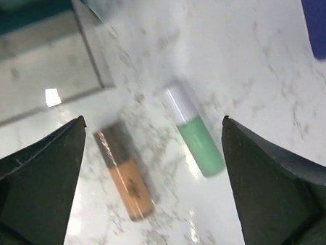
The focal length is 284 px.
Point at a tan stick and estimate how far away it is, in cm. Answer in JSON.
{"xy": [124, 172], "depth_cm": 32.8}
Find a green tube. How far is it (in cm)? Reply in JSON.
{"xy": [195, 132], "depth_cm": 32.9}
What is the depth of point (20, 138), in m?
0.358
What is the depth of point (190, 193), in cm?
35.8
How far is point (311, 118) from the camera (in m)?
0.357
